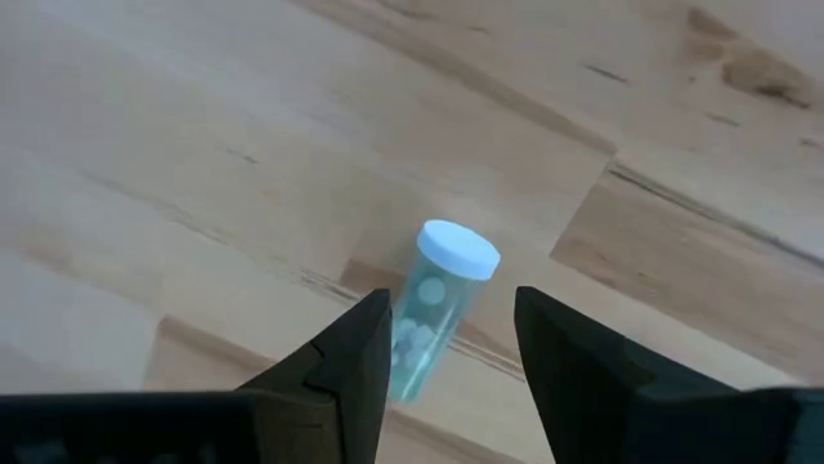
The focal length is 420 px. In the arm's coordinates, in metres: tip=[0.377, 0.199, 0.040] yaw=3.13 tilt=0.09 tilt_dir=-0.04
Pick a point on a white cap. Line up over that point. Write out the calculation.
White cap: at (456, 249)
Going straight down, the gripper lands at: (460, 252)
Gap right in the image ≈ -0.001 m
Gap up in the image ≈ 0.001 m
Image right, in the arm's axes = (cos(yaw), sin(yaw)) = (cos(3.13), sin(3.13)) = (-1.000, 0.012)
Image up, in the arm's axes = (-sin(yaw), cos(yaw)) = (-0.012, -1.000)
Move = gap right * image right + gap up * image up = -0.001 * (-1.000, 0.012) + 0.001 * (-0.012, -1.000) = (0.001, -0.001) m
New position = tip + move = (0.377, 0.199) + (0.001, -0.001) = (0.378, 0.198) m
Distance to move = sqrt(0.001^2 + (-0.001)^2) = 0.001 m
Lined up to begin with (within 0.02 m)? 0.001 < 0.02, so yes
